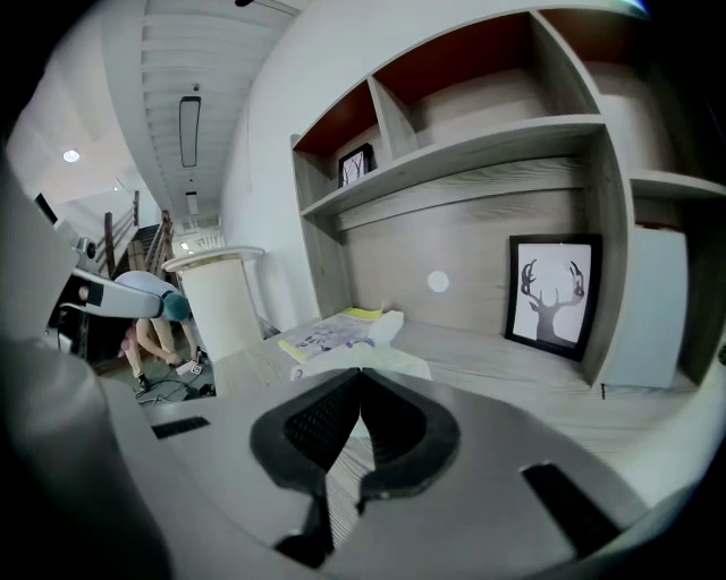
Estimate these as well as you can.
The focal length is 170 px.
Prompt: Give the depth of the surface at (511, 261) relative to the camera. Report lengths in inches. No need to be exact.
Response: Approx. 10 inches

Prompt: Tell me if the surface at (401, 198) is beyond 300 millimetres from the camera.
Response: Yes

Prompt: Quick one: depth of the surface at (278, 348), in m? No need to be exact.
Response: Approx. 0.40 metres

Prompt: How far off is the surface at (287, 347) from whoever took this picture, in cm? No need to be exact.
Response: Approx. 37 centimetres

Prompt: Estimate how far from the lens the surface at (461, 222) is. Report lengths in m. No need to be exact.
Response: Approx. 0.30 metres

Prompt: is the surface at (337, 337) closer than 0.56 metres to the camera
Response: Yes

